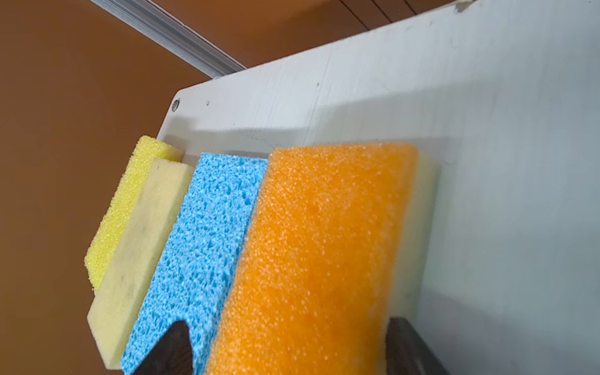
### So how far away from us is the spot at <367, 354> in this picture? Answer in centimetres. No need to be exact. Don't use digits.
ten centimetres

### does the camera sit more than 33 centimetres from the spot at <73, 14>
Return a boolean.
true

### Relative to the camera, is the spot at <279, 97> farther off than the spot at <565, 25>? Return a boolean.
true

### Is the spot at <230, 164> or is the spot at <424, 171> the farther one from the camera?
the spot at <230, 164>

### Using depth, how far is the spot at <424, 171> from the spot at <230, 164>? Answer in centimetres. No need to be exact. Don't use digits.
eleven centimetres

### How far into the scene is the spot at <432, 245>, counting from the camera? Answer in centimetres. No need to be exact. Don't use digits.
eleven centimetres

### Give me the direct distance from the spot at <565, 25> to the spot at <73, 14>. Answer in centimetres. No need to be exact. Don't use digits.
sixty-six centimetres

